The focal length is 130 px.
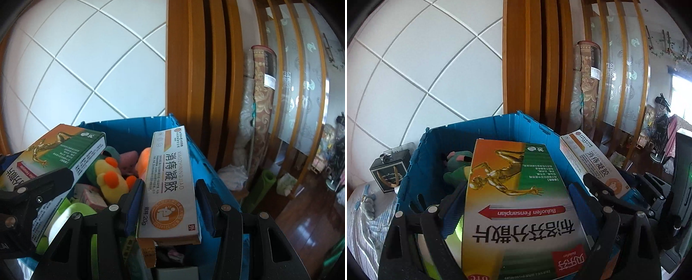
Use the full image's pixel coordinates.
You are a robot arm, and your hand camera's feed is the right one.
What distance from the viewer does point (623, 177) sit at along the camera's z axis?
13.7 centimetres

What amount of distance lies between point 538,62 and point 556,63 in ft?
0.441

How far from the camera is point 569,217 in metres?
0.083

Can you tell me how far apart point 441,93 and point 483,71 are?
0.871ft

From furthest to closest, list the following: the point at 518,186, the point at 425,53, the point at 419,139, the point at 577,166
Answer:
the point at 419,139 → the point at 425,53 → the point at 577,166 → the point at 518,186

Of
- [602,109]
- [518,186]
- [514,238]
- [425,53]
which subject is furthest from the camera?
[602,109]

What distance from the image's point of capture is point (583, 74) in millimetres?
841

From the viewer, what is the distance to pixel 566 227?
76 mm

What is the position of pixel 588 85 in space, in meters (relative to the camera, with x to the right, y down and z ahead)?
(0.548, -0.480, 0.863)

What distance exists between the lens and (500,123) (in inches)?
21.54

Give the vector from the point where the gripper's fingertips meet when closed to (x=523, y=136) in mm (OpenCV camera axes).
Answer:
(17, -72, 391)

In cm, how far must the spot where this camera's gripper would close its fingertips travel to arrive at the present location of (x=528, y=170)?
1.8

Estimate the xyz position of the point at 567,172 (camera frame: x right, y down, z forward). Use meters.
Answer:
(0.124, 0.069, 0.316)

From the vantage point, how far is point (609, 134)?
1.167 m

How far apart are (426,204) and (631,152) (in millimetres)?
1349

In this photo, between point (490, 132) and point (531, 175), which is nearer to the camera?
point (531, 175)

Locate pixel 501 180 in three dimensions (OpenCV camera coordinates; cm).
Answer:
(-1.5, 2.9, 10.6)

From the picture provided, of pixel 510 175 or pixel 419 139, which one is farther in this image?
pixel 419 139

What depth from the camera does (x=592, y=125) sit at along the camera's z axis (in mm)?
1024

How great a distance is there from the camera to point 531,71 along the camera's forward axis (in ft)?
2.068

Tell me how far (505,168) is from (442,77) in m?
0.698

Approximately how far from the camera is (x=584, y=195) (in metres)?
0.087

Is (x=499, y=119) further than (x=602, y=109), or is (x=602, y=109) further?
(x=602, y=109)

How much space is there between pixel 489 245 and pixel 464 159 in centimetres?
35.7

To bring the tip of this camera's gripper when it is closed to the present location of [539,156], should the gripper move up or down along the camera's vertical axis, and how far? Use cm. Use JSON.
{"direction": "up", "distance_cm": 2.3}

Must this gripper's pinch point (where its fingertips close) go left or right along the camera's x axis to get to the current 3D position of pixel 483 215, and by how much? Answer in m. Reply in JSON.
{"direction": "left", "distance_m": 0.024}

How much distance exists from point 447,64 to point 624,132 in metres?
1.503
